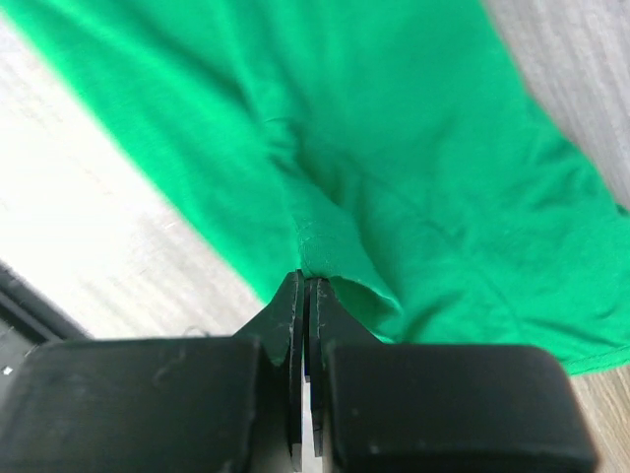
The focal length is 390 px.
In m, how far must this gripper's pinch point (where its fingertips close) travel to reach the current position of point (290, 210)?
0.058

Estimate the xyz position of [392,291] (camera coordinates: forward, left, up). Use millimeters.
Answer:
(215, -42, -31)

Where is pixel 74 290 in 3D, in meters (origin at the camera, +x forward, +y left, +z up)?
(0.246, 0.156, -0.035)

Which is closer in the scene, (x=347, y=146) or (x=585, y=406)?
(x=347, y=146)

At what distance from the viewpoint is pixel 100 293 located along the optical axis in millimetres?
247

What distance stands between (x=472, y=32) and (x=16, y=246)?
27.5 centimetres

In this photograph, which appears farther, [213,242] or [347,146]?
[213,242]

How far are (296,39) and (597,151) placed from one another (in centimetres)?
15.8

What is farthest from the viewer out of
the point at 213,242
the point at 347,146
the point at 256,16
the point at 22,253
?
the point at 22,253

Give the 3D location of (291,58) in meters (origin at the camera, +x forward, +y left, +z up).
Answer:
(0.171, 0.011, 0.079)

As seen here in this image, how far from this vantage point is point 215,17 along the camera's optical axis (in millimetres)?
164

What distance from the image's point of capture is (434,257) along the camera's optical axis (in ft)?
0.667

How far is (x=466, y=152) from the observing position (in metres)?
0.180

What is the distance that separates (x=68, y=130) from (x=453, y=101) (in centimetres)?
19.2

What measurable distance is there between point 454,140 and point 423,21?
5.3cm

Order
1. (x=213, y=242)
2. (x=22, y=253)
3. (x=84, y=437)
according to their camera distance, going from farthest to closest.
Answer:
(x=22, y=253)
(x=213, y=242)
(x=84, y=437)

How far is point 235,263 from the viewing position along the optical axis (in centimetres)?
21.7

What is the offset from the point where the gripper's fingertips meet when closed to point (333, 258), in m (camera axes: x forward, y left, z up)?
(0.016, -0.010, 0.008)

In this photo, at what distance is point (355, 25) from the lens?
16.2cm

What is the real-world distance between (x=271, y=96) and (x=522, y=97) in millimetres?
113

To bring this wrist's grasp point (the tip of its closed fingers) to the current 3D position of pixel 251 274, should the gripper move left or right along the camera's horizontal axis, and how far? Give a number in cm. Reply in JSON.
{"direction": "left", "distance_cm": 3.4}

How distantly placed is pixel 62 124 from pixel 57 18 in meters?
0.051

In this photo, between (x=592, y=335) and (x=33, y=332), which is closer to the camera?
(x=592, y=335)

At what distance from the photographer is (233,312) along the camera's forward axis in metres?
0.249

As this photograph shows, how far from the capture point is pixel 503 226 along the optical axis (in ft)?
0.620

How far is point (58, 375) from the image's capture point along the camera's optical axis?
32 mm

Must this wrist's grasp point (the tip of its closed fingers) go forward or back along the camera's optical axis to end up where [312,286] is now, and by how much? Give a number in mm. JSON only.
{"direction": "back", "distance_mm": 24}
